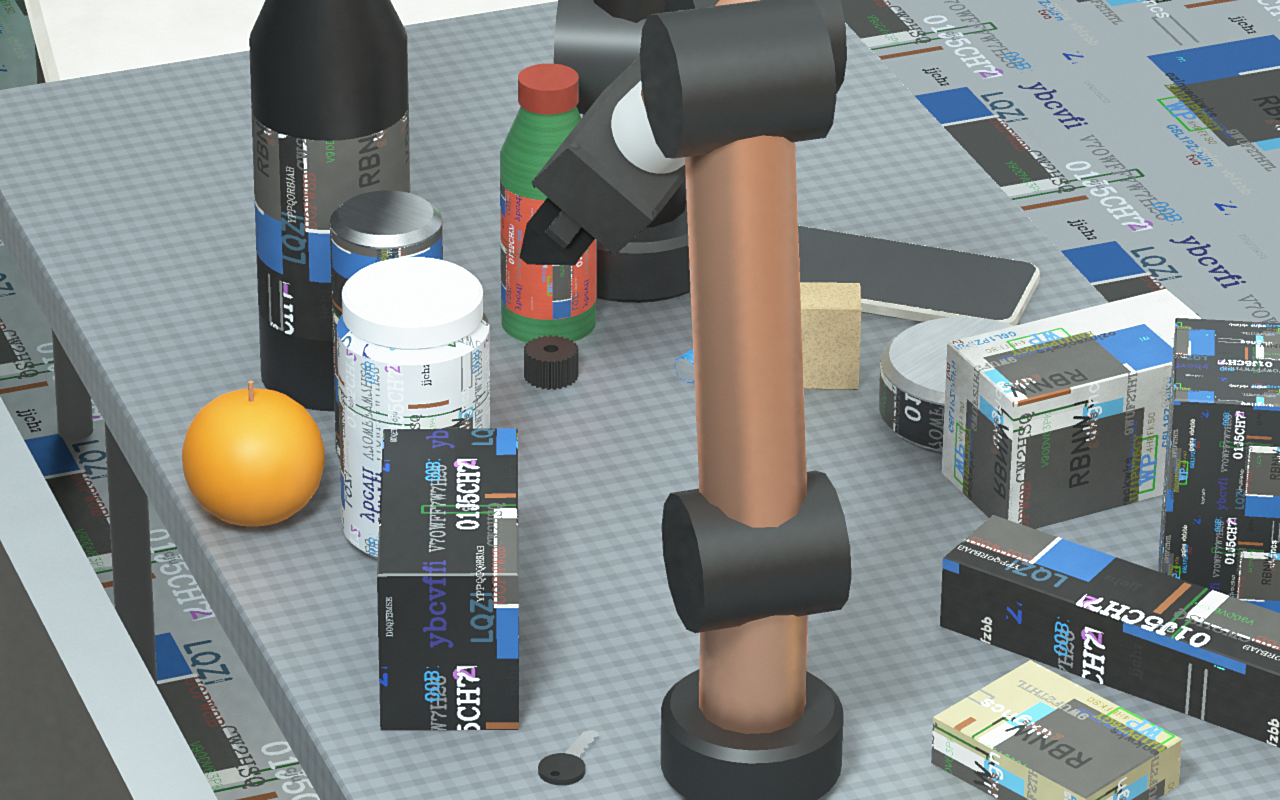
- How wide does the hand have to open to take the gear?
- 0.03 m
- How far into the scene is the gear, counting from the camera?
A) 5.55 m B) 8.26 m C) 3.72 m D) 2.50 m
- D
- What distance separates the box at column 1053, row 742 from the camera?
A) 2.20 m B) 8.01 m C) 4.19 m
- A
